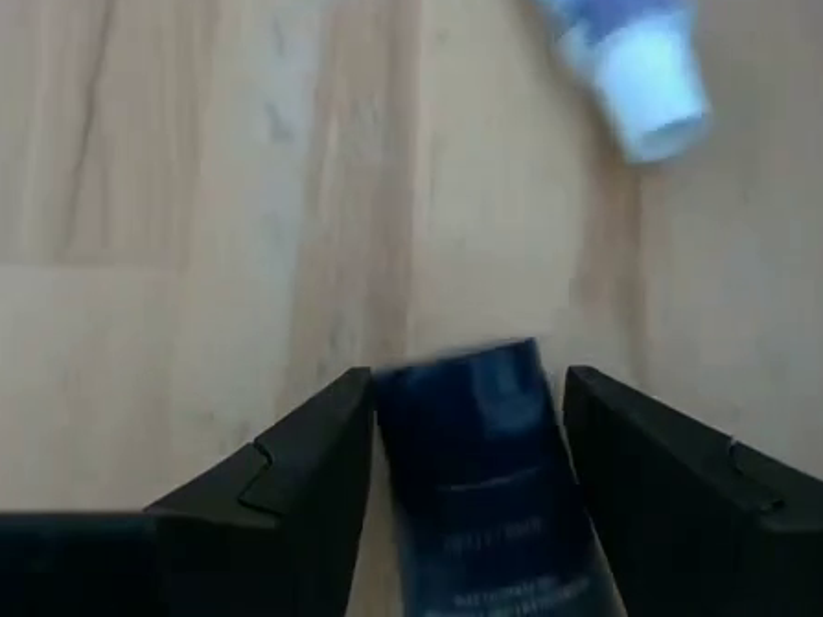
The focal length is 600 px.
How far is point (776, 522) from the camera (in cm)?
5.5
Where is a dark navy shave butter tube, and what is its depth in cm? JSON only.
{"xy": [499, 553], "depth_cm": 8.6}
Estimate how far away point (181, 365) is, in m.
0.116
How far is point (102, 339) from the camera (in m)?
0.117
